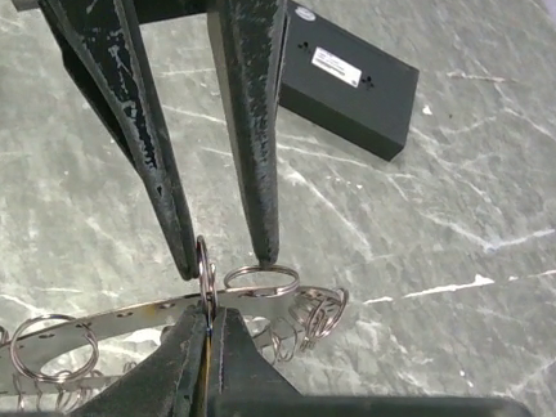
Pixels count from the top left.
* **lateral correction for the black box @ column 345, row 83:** right
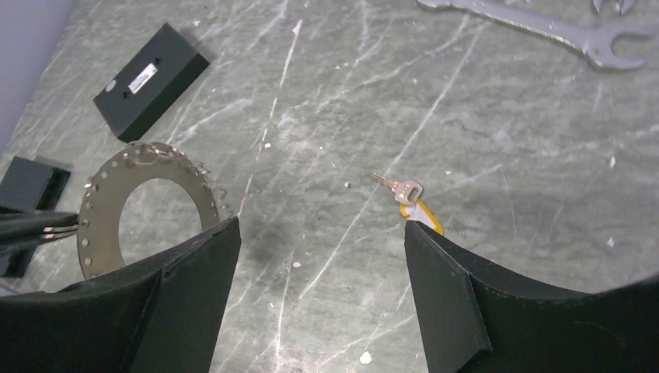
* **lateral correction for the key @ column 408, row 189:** right
